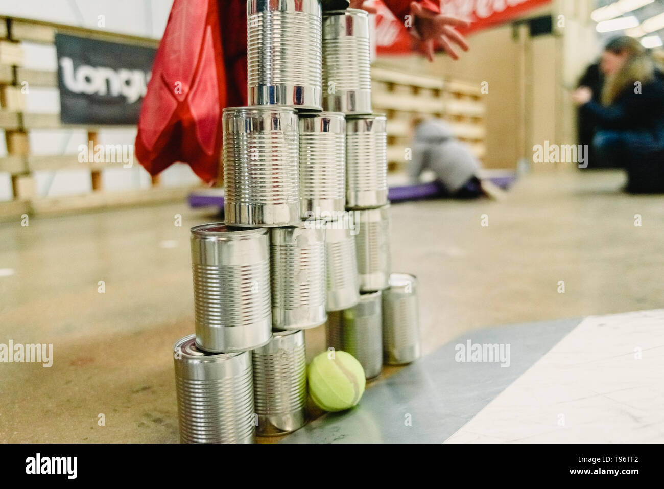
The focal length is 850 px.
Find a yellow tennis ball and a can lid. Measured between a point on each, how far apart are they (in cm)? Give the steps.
Yellow tennis ball: pixel (335, 380), depth ≈ 86.9 cm
Can lid: pixel (224, 230), depth ≈ 84.4 cm
Gap in the image plane ≈ 18.8 cm
Depth gap = 86.9 - 84.4 = 2.5 cm
Straight-line distance = sqrt(gap in the image plane^2 + depth gap^2) = sqrt(18.8^2 + 2.5^2) = 19.0 cm
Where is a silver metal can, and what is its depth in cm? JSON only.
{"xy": [230, 287], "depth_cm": 81.6}
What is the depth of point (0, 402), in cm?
90.8
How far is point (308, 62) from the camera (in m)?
0.856
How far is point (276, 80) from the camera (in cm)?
85.0
